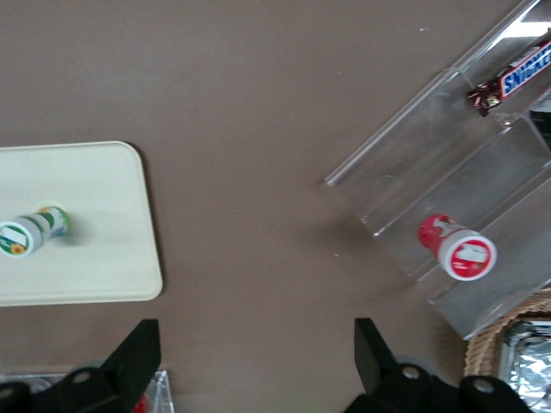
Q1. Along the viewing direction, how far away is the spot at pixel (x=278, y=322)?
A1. 580 millimetres.

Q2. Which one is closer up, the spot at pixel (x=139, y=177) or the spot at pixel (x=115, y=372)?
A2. The spot at pixel (x=115, y=372).

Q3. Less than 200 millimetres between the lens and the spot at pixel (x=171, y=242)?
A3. No.

